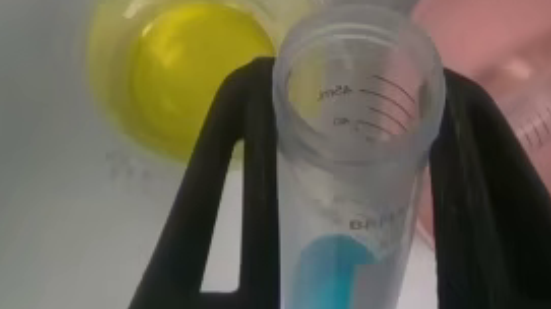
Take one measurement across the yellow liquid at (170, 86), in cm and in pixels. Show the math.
Physical span ≈ 7.2 cm
Edges: (135, 130), (234, 7)
Span in the image = √((234 - 135)² + (130 - 7)²) = 158 px
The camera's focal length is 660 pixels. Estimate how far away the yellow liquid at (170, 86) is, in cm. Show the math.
Distance from the camera = focal length × physical span / span in the image = 660 × 7.2 / 158 = 30.1 cm
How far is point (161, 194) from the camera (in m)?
0.301
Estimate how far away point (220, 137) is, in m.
0.108
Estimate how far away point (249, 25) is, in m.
0.305
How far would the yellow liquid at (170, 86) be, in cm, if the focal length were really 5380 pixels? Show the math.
Distance from the camera = focal length × physical span / span in the image = 5380 × 7.2 / 158 = 245.2 cm
